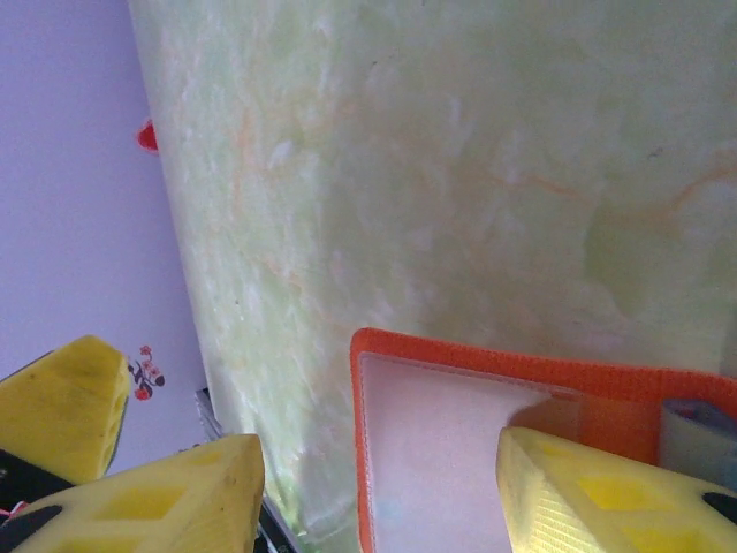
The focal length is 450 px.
(1) Distance of point x=206, y=35 from the lens?
Solution: 0.25 meters
(2) In this picture, how far from the camera is point x=83, y=65?
Solution: 0.46 meters
(3) Distance between point x=90, y=39 and point x=206, y=35 please
Solution: 0.32 meters
(4) From where this photo was taken, how far away is point x=161, y=489?
Solution: 0.07 meters
(5) Could you estimate how far point x=399, y=446 is from the camera?
Solution: 0.11 meters
